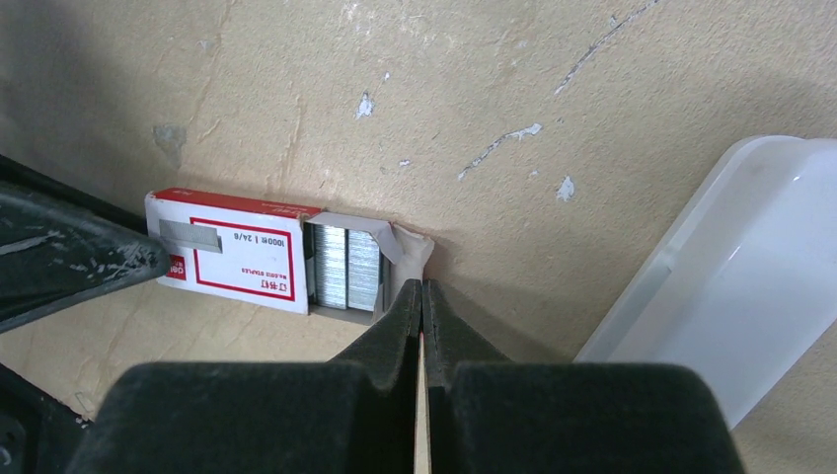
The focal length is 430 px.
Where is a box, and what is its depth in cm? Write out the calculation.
Pixel: (236, 241)
Endpoints: (275, 307), (292, 204)
Span in pixels = sqrt((292 - 275)**2 + (307 - 204)**2) = 104 px
Physical span ~ 3.9 cm
Distance = focal length * physical span / span in pixels = 430 * 3.9 / 104 = 16.1 cm
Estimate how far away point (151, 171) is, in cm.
17.6
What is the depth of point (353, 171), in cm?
15.2
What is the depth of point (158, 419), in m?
0.031
